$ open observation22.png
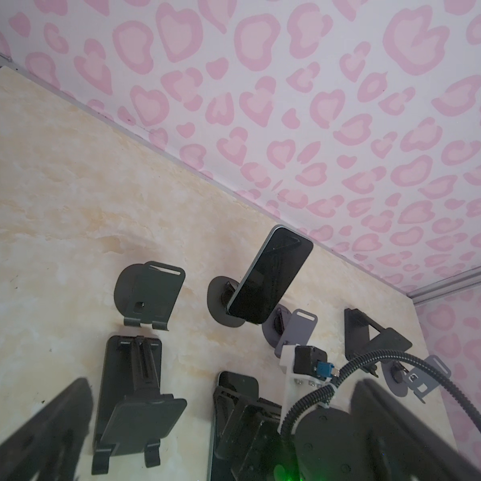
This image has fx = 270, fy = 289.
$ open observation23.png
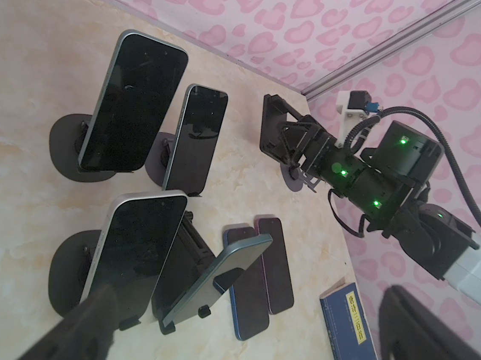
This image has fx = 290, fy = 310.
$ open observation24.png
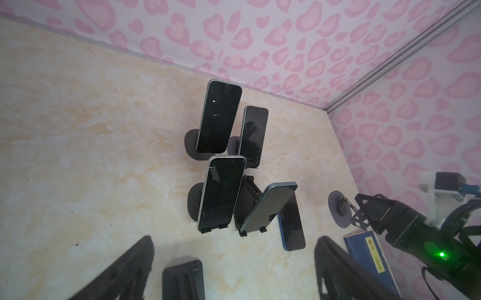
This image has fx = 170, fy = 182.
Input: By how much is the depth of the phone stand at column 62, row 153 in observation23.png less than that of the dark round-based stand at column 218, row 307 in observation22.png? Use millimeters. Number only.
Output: 122
